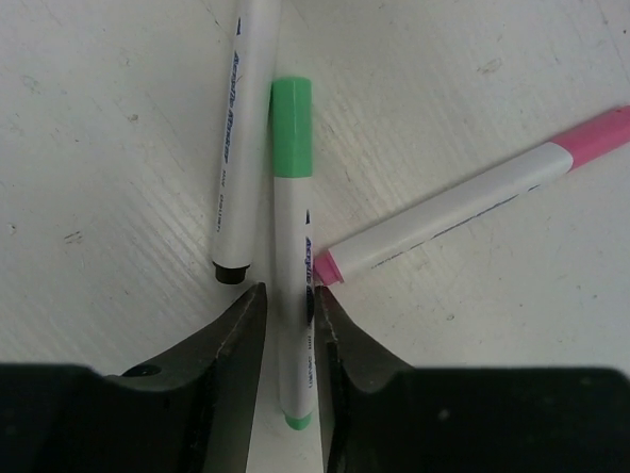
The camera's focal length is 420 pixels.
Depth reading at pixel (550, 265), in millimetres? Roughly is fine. Seen from the camera, pixel (550, 265) lies at a depth of 158 millimetres.
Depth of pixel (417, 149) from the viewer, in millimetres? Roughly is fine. Pixel (417, 149) appears at a camera distance of 143 millimetres.
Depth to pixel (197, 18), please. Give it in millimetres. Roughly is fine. The z-distance from the camera to pixel (197, 18) is 127 millimetres.
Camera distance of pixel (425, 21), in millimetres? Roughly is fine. Pixel (425, 21) has a depth from the camera of 134 millimetres.
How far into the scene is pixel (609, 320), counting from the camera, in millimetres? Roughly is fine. Relative to the camera, pixel (609, 320) sits at a depth of 166 millimetres.
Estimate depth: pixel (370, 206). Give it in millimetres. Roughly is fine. The depth of pixel (370, 206) is 145 millimetres.
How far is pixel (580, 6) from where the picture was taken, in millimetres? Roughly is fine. Judging by eye, pixel (580, 6) is 139 millimetres from the camera.
